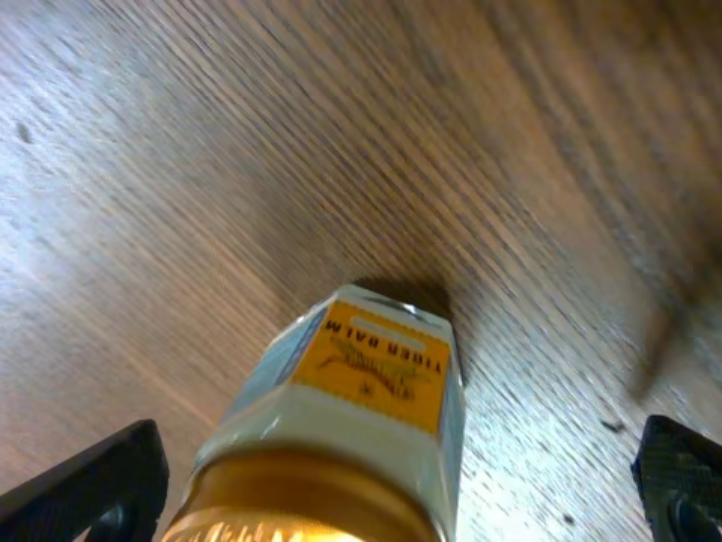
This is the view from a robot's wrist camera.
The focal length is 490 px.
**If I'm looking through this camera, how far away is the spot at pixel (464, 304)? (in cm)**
9.5 cm

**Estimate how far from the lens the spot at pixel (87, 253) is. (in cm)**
11.3 cm

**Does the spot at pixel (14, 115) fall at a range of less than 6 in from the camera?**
yep

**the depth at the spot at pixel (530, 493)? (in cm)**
11.4 cm

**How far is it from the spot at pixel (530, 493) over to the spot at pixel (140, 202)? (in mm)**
109 mm

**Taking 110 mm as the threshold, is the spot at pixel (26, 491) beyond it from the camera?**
nope

